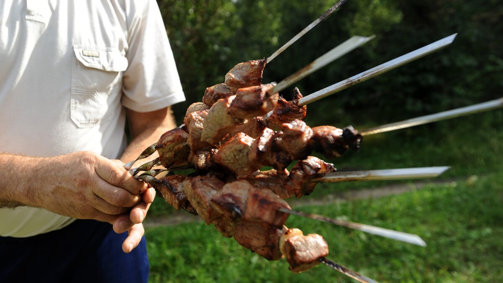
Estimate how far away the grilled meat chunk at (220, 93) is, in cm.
57.5
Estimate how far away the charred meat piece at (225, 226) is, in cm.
52.0
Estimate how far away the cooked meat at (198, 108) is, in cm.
59.7
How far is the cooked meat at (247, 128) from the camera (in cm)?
56.0
